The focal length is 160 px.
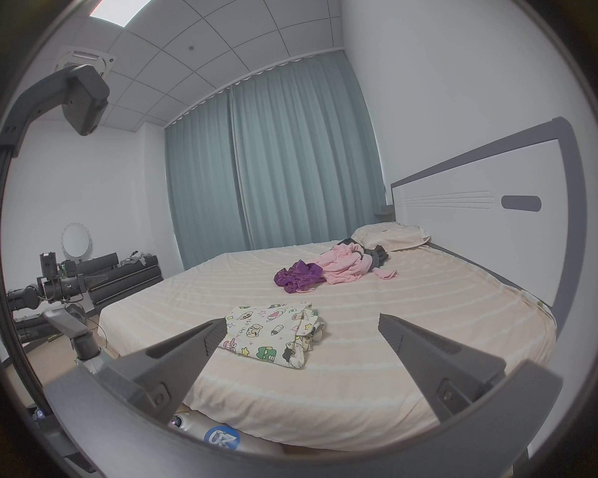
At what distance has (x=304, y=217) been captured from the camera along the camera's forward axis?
6.138ft

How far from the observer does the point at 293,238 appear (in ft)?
6.392

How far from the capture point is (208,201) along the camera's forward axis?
2138 mm

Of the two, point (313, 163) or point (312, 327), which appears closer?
point (312, 327)

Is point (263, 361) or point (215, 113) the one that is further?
point (215, 113)

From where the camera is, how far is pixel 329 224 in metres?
1.823

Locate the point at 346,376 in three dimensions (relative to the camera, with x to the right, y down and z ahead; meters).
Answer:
(0.092, 0.263, 0.245)

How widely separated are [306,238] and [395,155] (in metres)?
1.261

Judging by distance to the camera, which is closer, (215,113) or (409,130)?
(409,130)

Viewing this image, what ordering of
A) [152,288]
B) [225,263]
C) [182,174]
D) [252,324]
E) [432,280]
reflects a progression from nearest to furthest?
1. [252,324]
2. [432,280]
3. [152,288]
4. [225,263]
5. [182,174]

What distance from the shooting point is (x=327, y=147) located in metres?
1.664

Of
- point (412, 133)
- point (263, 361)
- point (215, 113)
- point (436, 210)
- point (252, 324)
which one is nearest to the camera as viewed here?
point (263, 361)

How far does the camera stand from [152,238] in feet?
6.687

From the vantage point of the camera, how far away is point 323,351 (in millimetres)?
321

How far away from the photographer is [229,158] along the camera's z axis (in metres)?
1.954

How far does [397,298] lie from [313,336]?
11.90 inches

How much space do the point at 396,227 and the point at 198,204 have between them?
2.537m

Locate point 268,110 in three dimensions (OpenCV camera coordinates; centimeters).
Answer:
(-38.4, -166.9, 172.5)

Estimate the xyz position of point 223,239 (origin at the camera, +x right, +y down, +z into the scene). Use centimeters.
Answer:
(-107.7, 0.5, 218.6)

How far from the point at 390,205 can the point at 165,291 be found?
203.0cm

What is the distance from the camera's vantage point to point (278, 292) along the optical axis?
2.202 feet

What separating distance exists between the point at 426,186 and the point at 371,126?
49.06 inches

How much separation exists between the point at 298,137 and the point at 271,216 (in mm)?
1008
